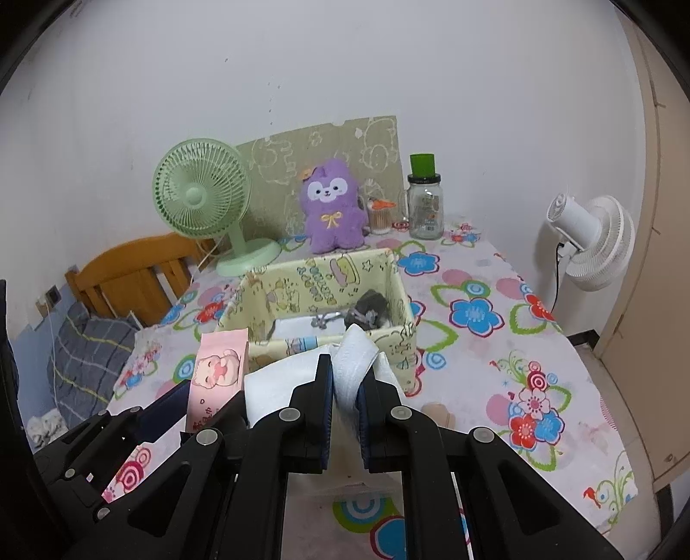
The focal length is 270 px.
(1) What distance separates the beige roll at [437, 411] from the camera? Measure in mm.
Solution: 225
(2) Is pixel [327, 504] in front of the floral tablecloth at [496, 345], as seen from the camera? Answer yes or no.
Solution: yes
(3) How much distance lies between the floral tablecloth at [496, 345] and the beige roll at [437, 411], point to point? Measure in mm.
Solution: 130
(4) Need to know if pixel [354, 387] is further from the camera than pixel [335, 324]. Answer yes or no.
Solution: no
(5) Range to pixel [542, 248]? Measure in mm.
Solution: 690
(6) How far off is pixel [264, 256] from pixel [530, 424]? Measure in mm.
Solution: 593
